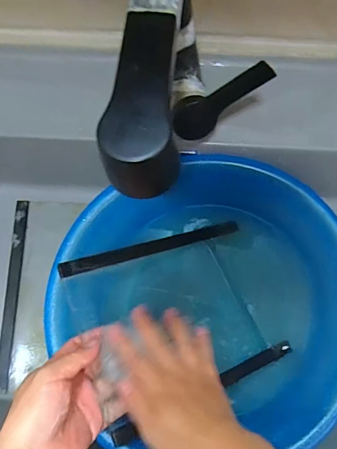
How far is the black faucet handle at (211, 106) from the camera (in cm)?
35.6
